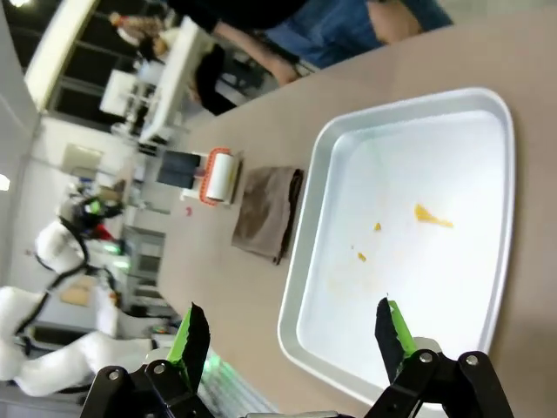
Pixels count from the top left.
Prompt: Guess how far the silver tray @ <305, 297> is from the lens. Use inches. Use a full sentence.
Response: From where the picture was taken, the silver tray @ <305, 297> is about 18.2 inches away.

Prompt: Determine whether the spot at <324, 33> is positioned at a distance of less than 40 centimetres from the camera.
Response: No.

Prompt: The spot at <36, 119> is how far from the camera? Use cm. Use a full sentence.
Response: The depth of the spot at <36, 119> is 420.8 centimetres.

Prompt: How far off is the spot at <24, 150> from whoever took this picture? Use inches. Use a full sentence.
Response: Seen from the camera, the spot at <24, 150> lies at a depth of 160.3 inches.

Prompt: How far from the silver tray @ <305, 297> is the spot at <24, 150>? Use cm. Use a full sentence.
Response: The distance from the spot at <24, 150> to the silver tray @ <305, 297> is 578.0 centimetres.

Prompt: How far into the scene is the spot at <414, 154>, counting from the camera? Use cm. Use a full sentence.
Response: Relative to the camera, the spot at <414, 154> sits at a depth of 36.2 centimetres.

